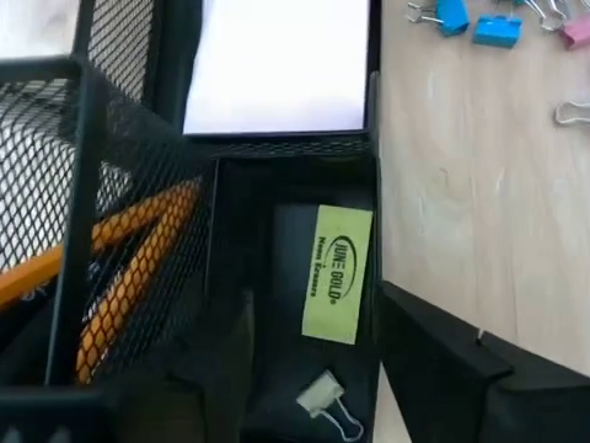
camera depth of the clip located at (322, 400)	15 centimeters
Distance (pixel (585, 281), the clip located at (322, 400))	10 centimeters
pixel (230, 395) depth	8 centimeters
depth reading for pixel (365, 399)	15 centimeters
camera range to pixel (585, 281)	14 centimeters
depth to pixel (455, 92)	16 centimeters
estimated depth of pixel (269, 257)	16 centimeters
pixel (269, 257)–pixel (230, 395) distance	9 centimeters
